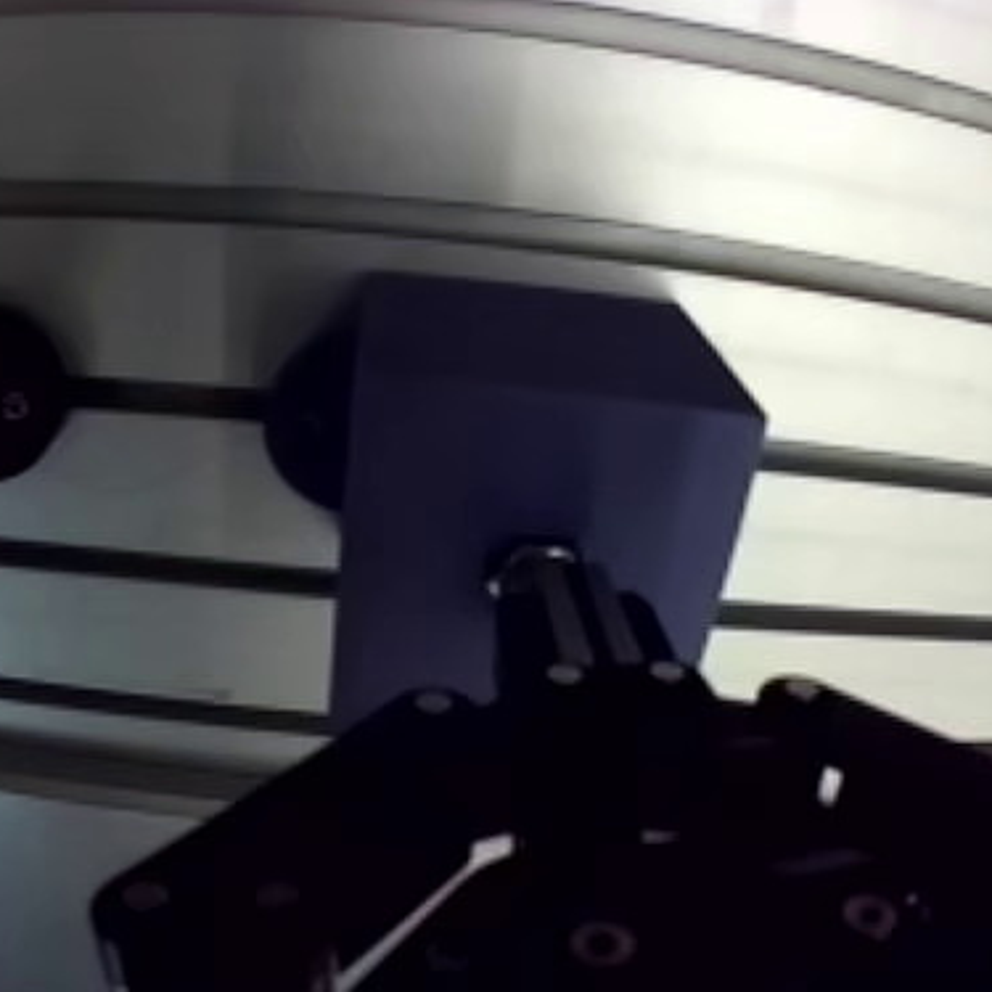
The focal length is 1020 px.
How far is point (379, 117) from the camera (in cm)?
21.6
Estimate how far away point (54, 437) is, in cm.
24.9
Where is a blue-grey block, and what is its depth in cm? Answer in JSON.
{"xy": [559, 419], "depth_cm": 17.4}
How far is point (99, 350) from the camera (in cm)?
24.4
